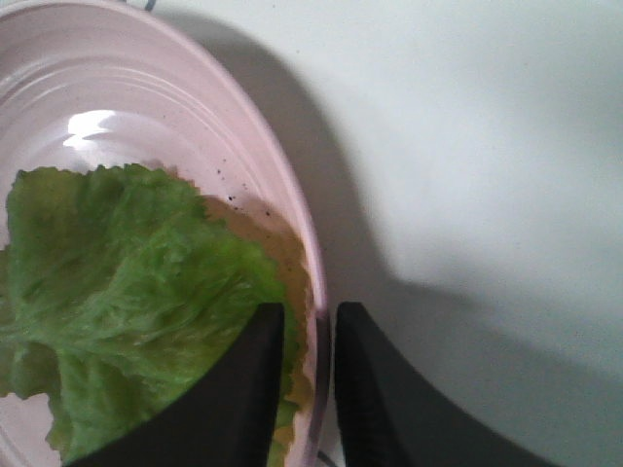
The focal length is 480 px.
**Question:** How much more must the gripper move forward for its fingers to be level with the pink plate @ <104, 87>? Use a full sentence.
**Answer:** Ignoring sideways offset, the pink plate @ <104, 87> is ahead of the fingertips along the approach axis by 75mm.

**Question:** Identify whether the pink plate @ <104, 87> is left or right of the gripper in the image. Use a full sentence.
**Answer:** The lateral correction needed for the pink plate @ <104, 87> is to the left.

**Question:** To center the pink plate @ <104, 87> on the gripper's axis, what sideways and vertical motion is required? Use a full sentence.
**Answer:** The sideways and vertical offset from the gripper's axis to the pink plate @ <104, 87> is 72mm to the left and 54mm up.

